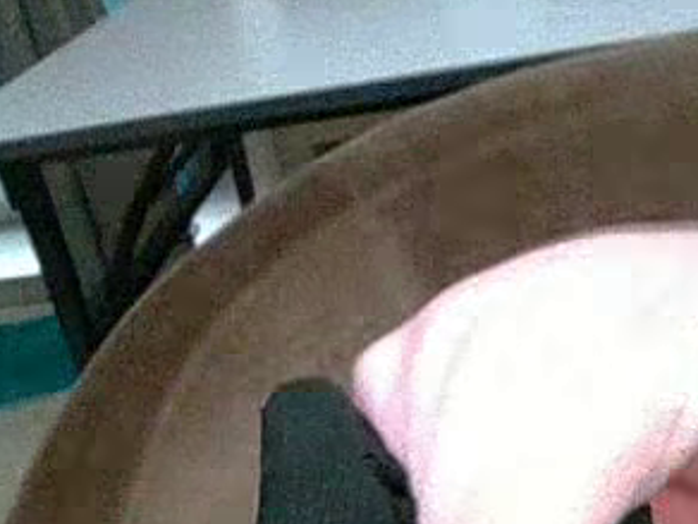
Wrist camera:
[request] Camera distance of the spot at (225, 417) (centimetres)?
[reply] 49.4 centimetres
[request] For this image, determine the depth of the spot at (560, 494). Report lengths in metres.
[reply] 0.062 metres
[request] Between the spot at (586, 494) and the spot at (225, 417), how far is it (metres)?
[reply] 0.443 metres
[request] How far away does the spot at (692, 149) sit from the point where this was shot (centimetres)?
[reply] 53.4 centimetres
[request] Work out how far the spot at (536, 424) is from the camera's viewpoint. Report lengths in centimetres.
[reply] 6.6 centimetres
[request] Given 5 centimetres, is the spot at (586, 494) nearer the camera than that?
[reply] no
